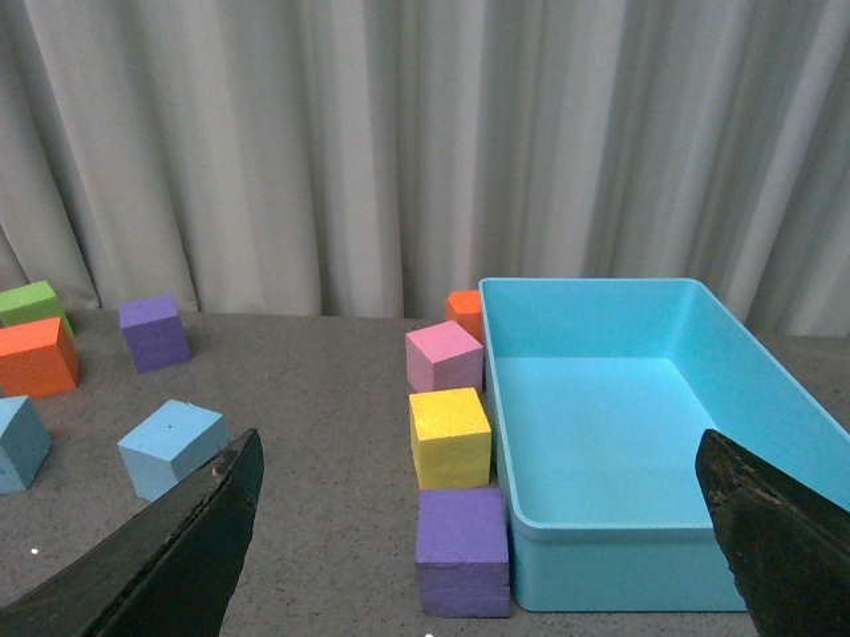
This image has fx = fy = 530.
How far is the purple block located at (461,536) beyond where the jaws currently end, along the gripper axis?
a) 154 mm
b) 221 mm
a)
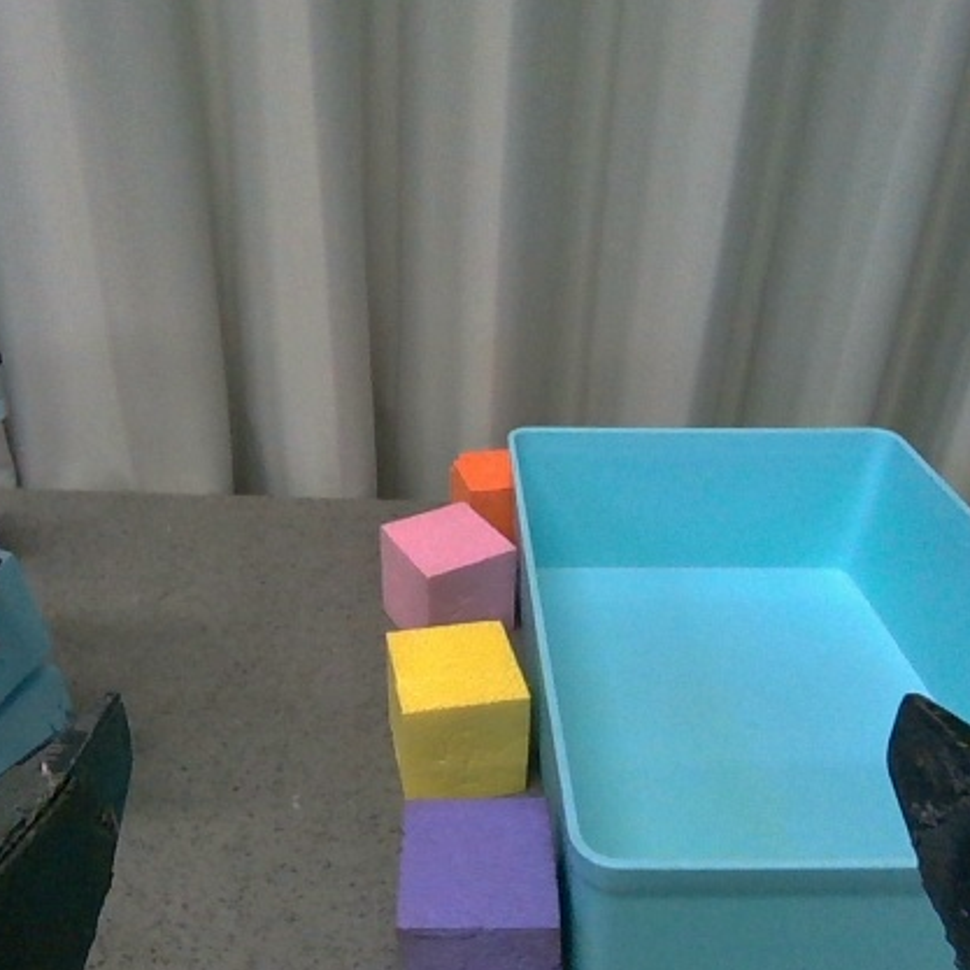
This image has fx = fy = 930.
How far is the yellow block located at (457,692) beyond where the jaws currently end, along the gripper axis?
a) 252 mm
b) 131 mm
a)
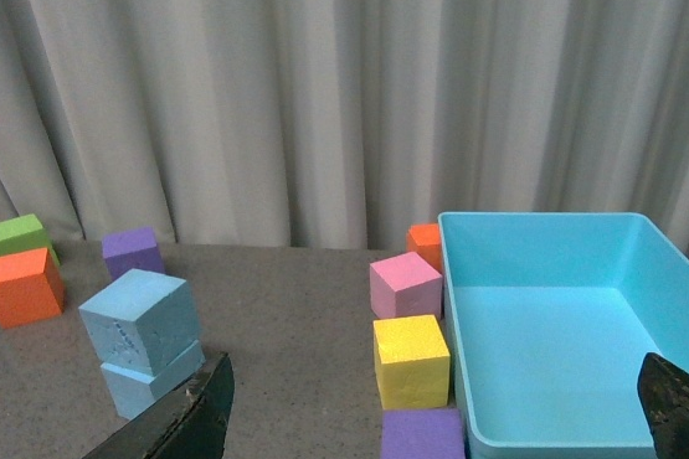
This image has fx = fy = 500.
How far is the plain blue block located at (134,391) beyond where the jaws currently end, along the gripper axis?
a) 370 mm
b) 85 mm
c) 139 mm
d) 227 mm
d)
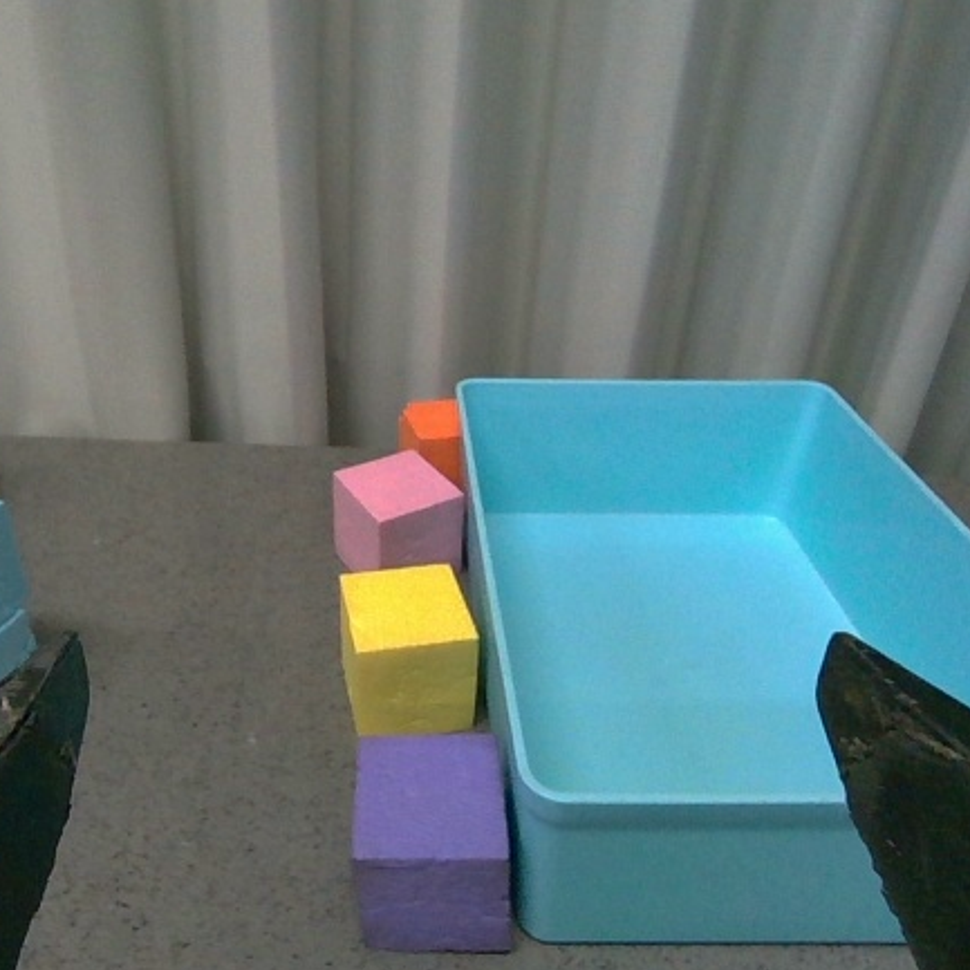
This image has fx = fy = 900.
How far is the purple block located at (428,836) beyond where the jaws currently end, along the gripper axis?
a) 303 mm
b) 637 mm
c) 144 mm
c)
